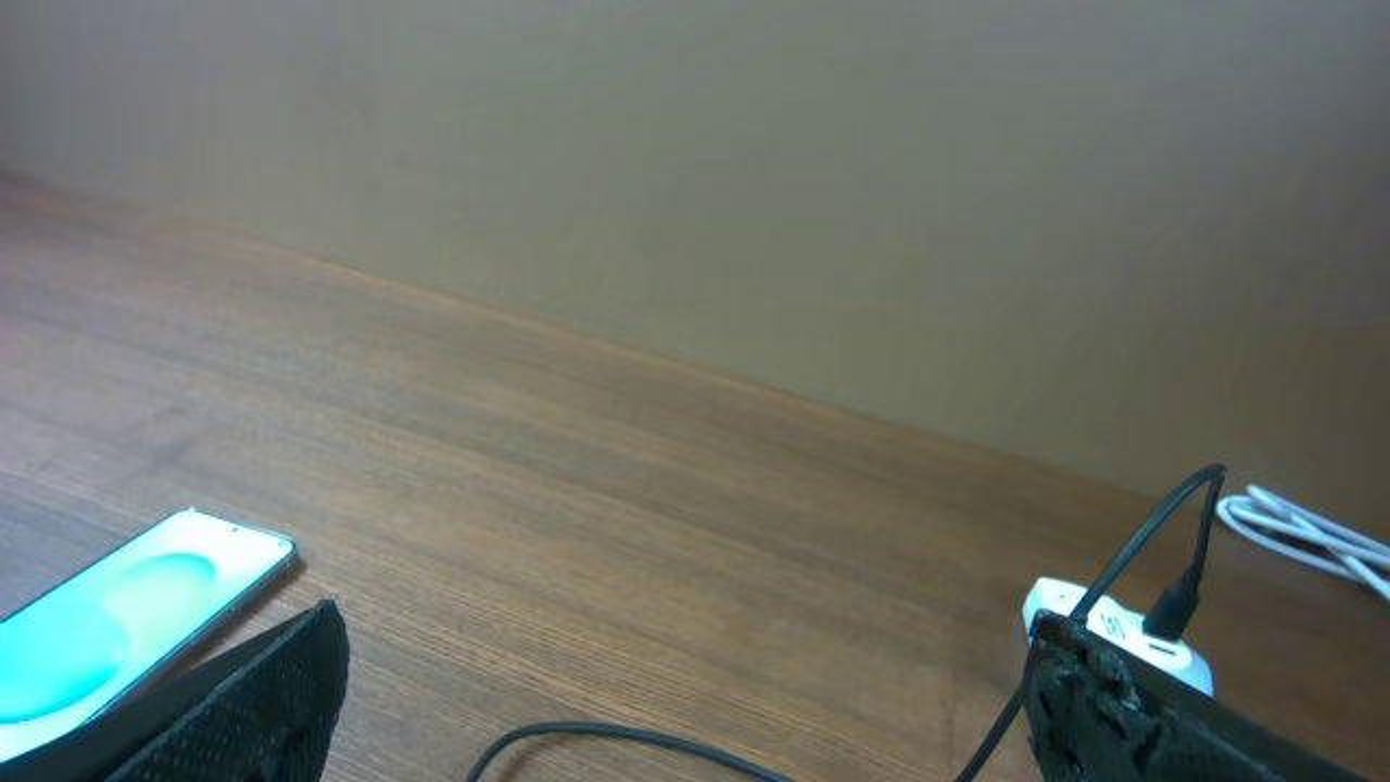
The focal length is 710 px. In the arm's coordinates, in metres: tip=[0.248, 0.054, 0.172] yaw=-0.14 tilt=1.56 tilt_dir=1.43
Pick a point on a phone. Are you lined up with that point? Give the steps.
Phone: pixel (127, 615)
Where the gripper would land if lowered straight down: below the picture
Offset right in the picture ≈ -0.200 m
Offset up in the picture ≈ 0.146 m
Picture right, in the arm's axes = (cos(yaw), sin(yaw)) = (cos(-0.14), sin(-0.14)) = (0.990, -0.140)
Picture up, in the arm's axes = (-sin(yaw), cos(yaw)) = (0.140, 0.990)
Move = offset right × picture right + offset up × picture up = -0.200 × (0.990, -0.140) + 0.146 × (0.140, 0.990) = (-0.178, 0.173) m
Goal = tip + move = (0.248, 0.054) + (-0.178, 0.173) = (0.070, 0.227) m
Distance to move = √((-0.178)² + 0.173²) = 0.248 m
Lined up (within 0.02 m)? 0.248 ≥ 0.02, so no
